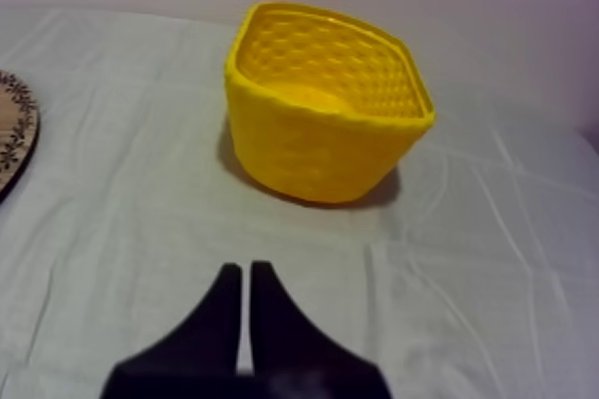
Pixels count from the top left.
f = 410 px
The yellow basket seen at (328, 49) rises 11 cm from the table.
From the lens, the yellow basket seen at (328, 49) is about 46 cm away.
